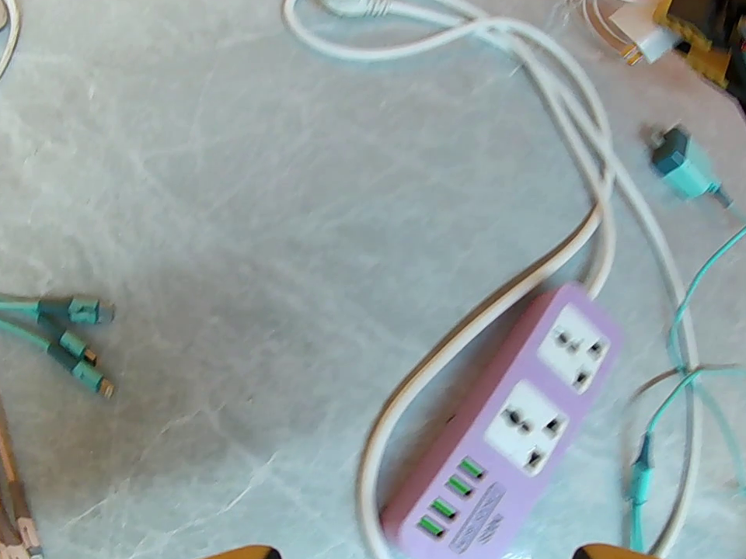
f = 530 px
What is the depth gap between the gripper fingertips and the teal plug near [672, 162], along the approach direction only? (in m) 0.287 meters
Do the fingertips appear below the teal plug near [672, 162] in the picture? Yes
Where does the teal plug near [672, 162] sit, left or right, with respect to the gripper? Right
